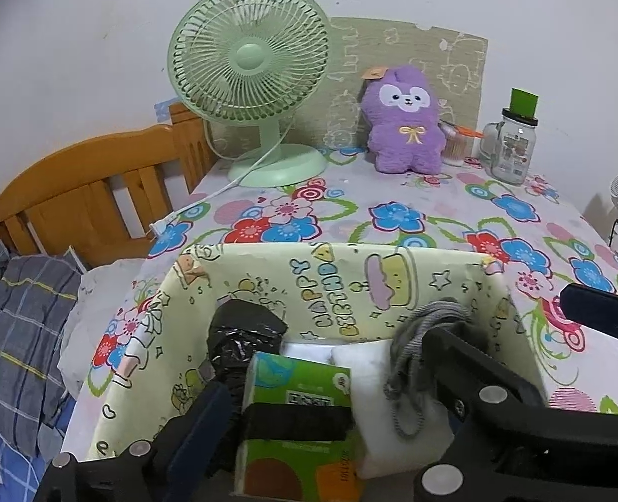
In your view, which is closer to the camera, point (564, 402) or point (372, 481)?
point (372, 481)

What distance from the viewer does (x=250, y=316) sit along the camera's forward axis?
184mm

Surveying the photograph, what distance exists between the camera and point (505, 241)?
1.110ft

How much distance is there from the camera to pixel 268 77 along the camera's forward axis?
34.8cm

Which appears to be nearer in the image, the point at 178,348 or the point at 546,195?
the point at 178,348

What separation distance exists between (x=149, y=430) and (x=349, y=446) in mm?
100

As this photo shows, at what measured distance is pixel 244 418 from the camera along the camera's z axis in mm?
123

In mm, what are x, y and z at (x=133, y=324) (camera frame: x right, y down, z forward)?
(-178, 66, 267)

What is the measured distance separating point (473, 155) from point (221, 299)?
621mm

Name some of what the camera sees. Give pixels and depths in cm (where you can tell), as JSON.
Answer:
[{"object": "wooden headboard", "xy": [83, 193], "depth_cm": 62.9}, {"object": "glass jar mug", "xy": [509, 148]}, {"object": "green desk fan", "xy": [249, 67], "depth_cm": 32.9}, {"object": "black bag roll", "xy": [244, 333], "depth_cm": 17.4}, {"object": "purple plush toy", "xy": [404, 122], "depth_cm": 46.7}, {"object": "green tissue pack", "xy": [299, 428], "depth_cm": 12.1}]

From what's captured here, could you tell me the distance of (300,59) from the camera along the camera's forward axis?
34.3 cm

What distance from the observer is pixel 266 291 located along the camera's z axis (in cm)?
18.9

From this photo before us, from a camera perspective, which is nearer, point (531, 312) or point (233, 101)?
point (531, 312)

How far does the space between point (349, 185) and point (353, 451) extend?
1.313 feet

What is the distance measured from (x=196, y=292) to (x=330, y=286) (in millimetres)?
84

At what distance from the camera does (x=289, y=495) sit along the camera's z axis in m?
0.098

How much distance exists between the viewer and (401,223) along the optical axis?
372 mm

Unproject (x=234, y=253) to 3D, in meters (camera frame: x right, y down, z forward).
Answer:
(-0.044, 0.001, 0.181)
